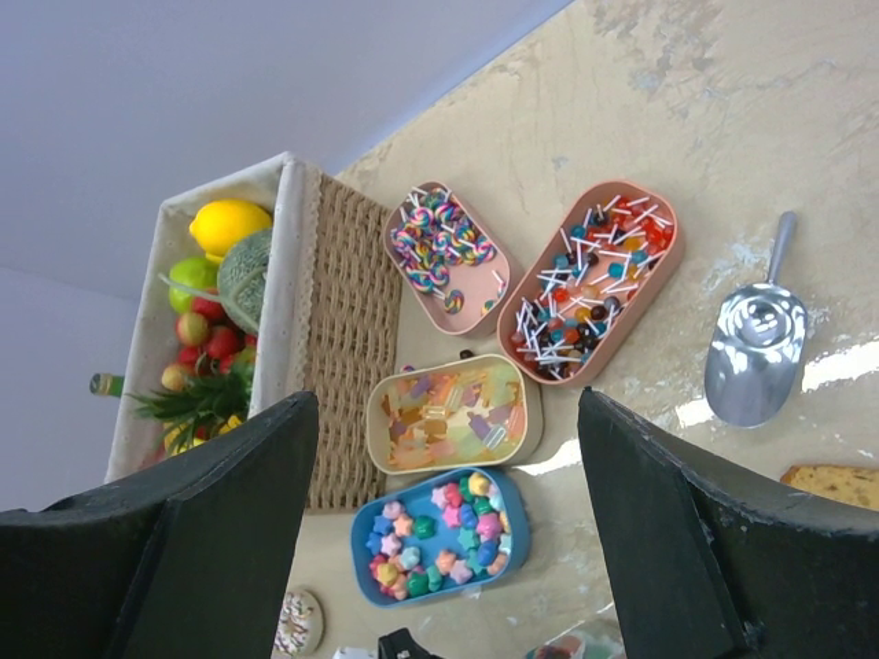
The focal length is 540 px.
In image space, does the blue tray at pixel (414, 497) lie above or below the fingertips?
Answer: below
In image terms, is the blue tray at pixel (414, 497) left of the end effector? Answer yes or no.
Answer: yes
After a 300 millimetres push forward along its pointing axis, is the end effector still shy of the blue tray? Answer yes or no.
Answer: no
